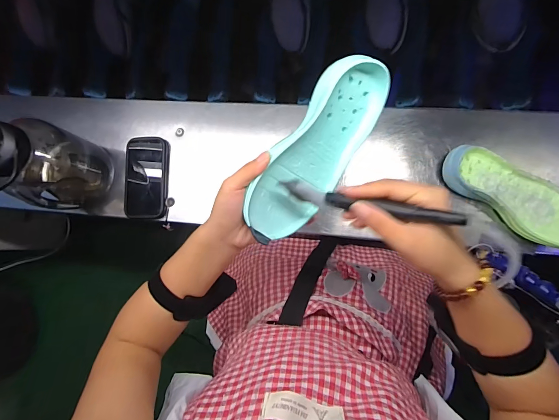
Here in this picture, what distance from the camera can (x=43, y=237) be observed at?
48.33 inches

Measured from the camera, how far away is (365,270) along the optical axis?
0.537m

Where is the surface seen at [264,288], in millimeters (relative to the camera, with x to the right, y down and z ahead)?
(-23, 125, 525)

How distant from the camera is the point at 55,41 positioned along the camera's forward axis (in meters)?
0.747

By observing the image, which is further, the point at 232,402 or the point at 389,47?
the point at 389,47

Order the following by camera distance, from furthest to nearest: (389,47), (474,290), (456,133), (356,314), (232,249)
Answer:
(389,47), (456,133), (356,314), (232,249), (474,290)

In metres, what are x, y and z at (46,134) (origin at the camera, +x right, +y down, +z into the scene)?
(-0.364, -0.118, 0.516)

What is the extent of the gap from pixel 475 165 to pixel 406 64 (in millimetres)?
246

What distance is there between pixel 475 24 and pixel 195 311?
0.682m

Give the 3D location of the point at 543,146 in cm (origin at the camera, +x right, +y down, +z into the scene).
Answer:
(44.0, -10.5, 55.2)

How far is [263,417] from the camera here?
25.0 cm

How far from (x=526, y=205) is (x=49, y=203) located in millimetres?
796

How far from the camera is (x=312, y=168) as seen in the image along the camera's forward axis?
37.8cm

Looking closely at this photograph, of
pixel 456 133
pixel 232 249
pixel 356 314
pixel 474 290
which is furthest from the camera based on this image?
pixel 456 133

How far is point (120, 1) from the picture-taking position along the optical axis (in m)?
0.682

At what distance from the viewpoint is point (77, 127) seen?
0.675 m

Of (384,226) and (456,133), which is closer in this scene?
(384,226)

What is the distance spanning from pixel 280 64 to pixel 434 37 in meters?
0.330

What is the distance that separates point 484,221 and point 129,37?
0.787 meters

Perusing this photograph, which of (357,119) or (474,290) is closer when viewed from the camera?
(474,290)

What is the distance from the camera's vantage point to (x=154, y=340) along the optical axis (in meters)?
0.393

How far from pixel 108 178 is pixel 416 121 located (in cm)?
58.6

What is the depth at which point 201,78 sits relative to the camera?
2.385ft
